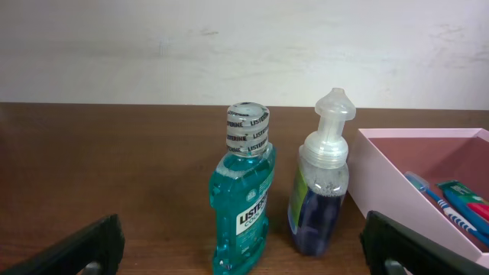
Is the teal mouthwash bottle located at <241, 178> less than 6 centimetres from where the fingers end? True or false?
false
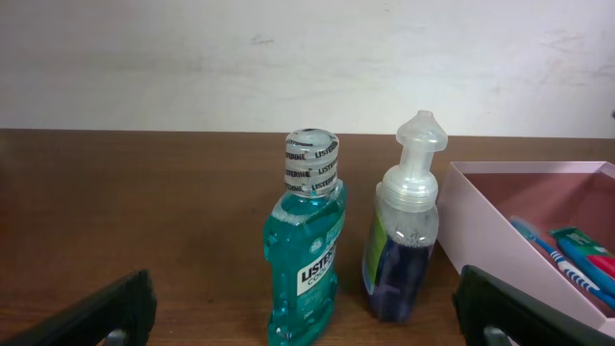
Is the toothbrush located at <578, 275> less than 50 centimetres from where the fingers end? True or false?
true
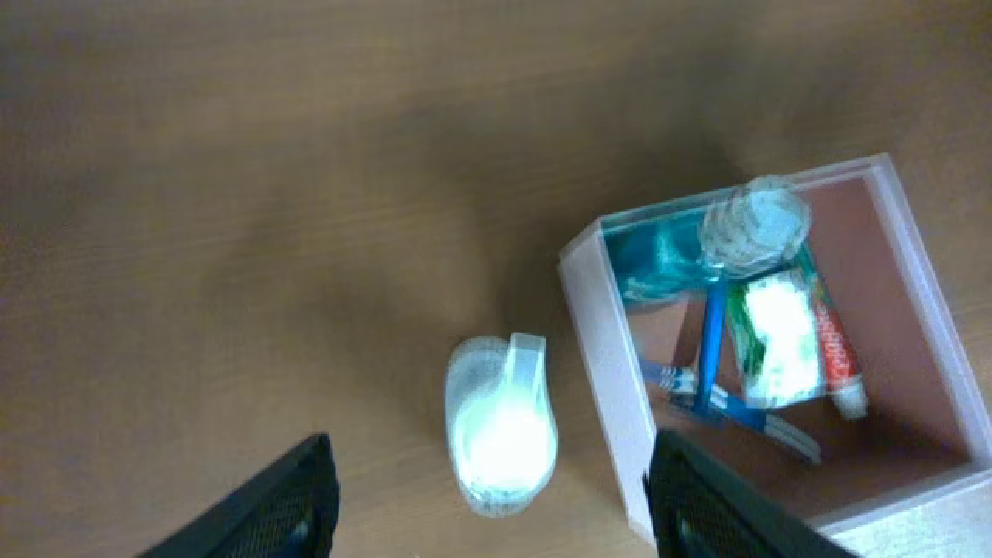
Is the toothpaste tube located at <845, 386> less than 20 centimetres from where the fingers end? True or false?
false
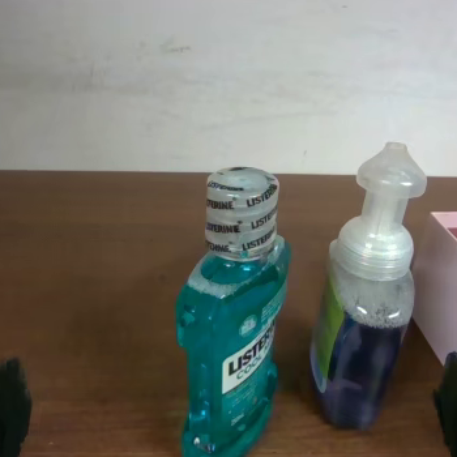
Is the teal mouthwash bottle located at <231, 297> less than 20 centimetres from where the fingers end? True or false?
true
